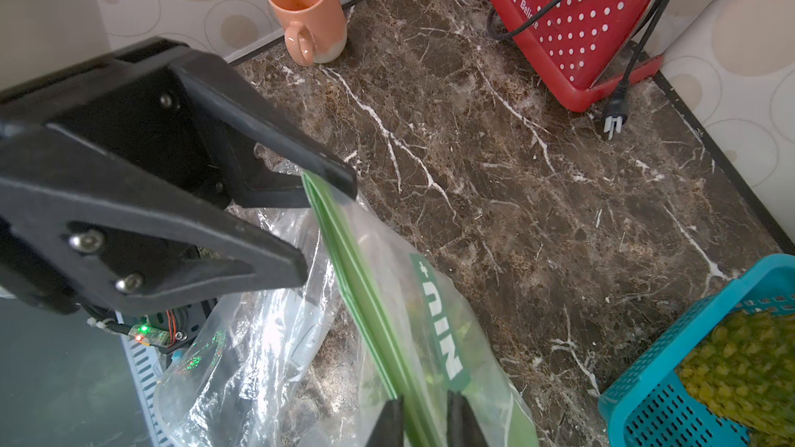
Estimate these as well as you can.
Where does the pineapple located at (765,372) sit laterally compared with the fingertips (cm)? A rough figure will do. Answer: 31 centimeters right
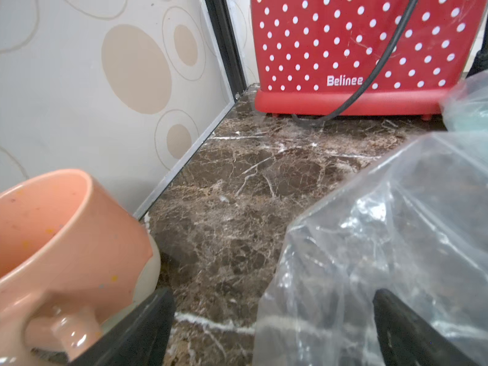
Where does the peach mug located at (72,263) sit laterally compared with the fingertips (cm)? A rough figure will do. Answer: 11 centimeters left
